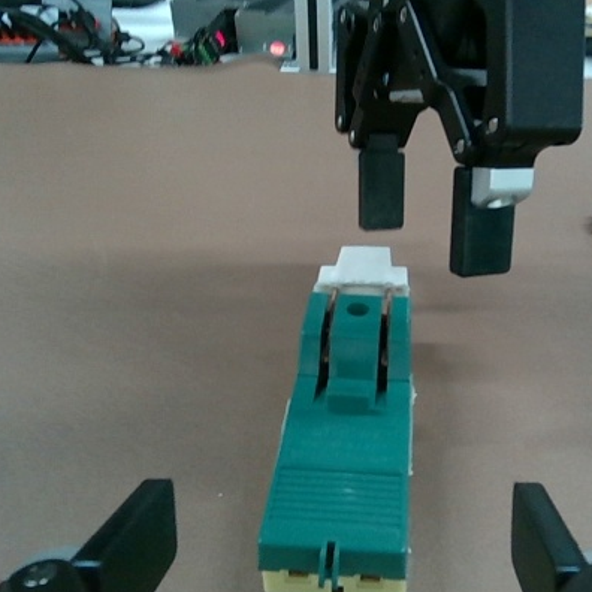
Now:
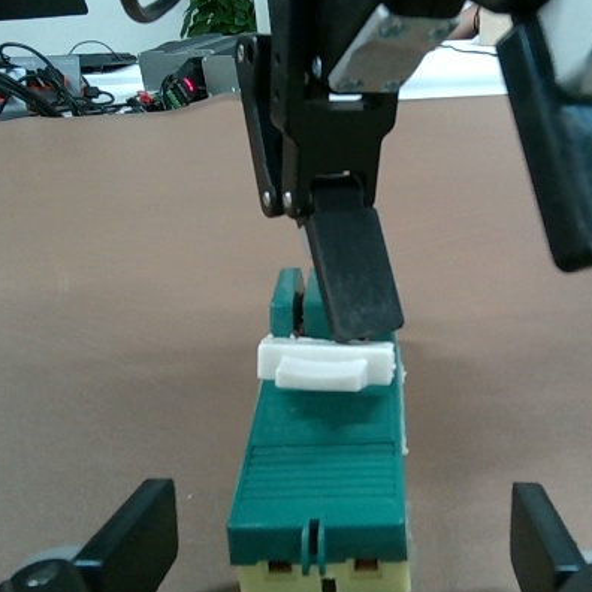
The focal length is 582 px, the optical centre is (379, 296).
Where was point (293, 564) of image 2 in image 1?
[310, 573]
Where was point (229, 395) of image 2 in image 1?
[255, 396]
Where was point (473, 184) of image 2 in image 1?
hidden
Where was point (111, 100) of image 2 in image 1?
[141, 48]
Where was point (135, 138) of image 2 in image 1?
[168, 96]
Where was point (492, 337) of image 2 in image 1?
[497, 358]
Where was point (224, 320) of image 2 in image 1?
[252, 317]
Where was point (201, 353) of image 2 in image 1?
[230, 350]
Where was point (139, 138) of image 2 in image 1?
[172, 96]
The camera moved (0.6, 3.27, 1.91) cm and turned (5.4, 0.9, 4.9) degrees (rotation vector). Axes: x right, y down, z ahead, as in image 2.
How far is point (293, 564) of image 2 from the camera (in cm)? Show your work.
In image 1: (310, 573)
Lens distortion: small
With the camera's turn undone = (310, 573) rotated by (-5.4, -0.9, -4.9) degrees = (325, 650)
Disparity in y = 650 − 564 = 86 px
Pixels from centre = 650 − 296 = 354 px
Depth = (focal length × move down − pixels from centre × move ahead) / disparity = (582 × 3.27 − 354 × 1.91) / 86 = (1903.14 − 676.14) / 86 = 1227 / 86 = 14.3 cm
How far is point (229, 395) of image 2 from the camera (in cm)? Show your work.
In image 1: (255, 396)
Lens distortion: small
With the camera's turn undone = (255, 396) rotated by (-5.4, -0.9, -4.9) degrees = (254, 465)
Disparity in y = 465 − 395 = 70 px
Pixels from centre = 465 − 296 = 169 px
Depth = (focal length × move down − pixels from centre × move ahead) / disparity = (582 × 3.27 − 169 × 1.91) / 70 = (1903.14 − 322.79) / 70 = 1580.35 / 70 = 22.6 cm
